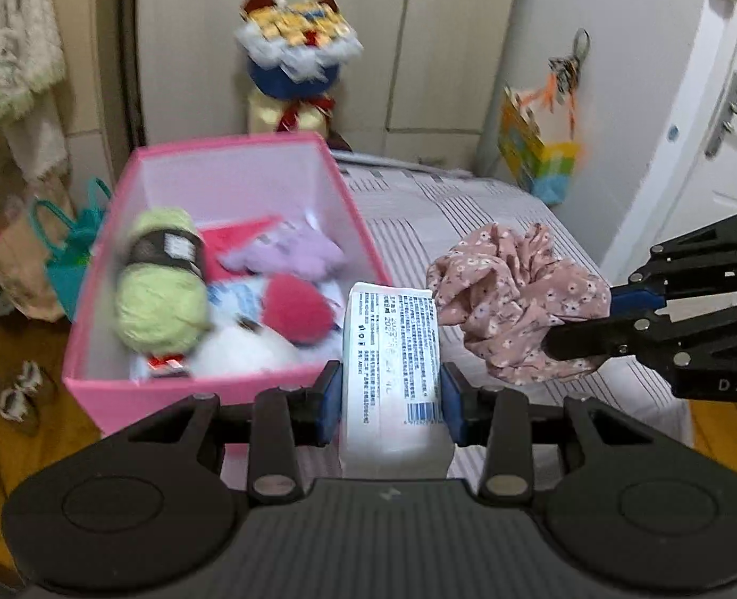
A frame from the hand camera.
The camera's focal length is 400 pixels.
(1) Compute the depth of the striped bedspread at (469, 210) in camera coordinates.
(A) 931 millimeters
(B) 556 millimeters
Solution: B
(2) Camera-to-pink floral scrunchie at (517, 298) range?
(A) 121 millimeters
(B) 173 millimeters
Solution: B
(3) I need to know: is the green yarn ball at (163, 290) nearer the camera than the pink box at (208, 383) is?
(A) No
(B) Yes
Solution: A
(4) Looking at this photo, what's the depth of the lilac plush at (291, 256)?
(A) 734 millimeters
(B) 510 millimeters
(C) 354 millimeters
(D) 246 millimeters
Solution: C
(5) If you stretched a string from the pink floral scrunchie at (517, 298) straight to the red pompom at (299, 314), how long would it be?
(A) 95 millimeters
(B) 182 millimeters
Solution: B
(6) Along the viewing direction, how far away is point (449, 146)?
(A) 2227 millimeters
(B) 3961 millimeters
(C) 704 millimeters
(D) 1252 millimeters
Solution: D
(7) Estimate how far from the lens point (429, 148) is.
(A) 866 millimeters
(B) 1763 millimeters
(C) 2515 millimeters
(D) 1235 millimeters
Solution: D
